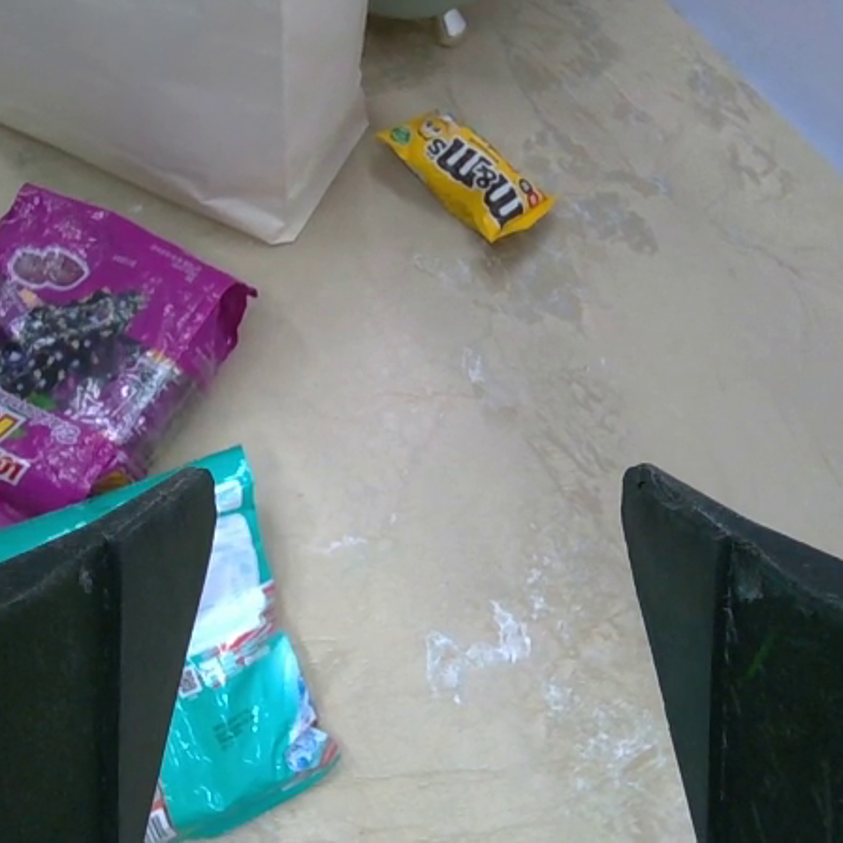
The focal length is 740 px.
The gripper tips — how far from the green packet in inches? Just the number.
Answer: 9.5
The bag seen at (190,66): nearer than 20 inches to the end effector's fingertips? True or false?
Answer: true
